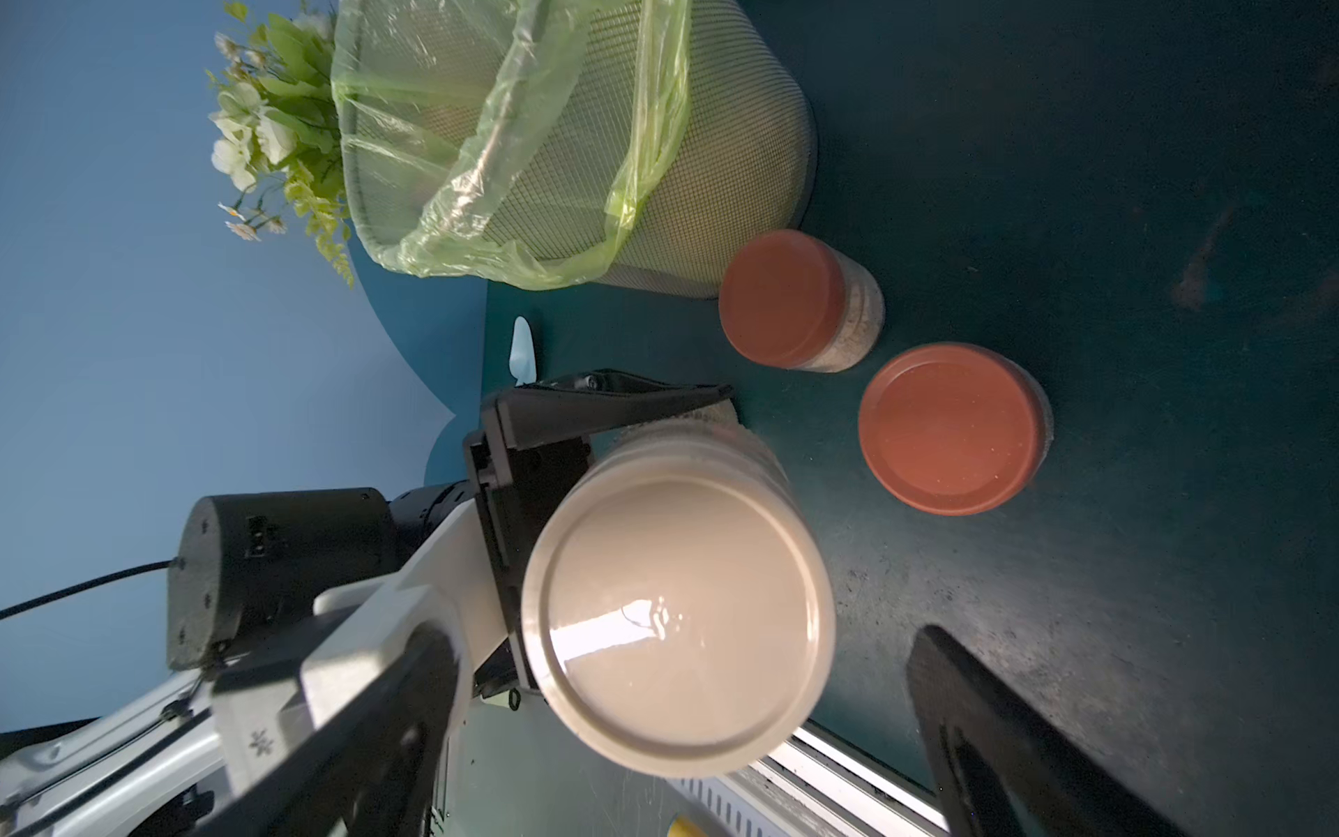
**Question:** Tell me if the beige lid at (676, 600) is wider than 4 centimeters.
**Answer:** Yes.

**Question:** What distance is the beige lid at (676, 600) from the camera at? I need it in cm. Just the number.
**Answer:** 11.3

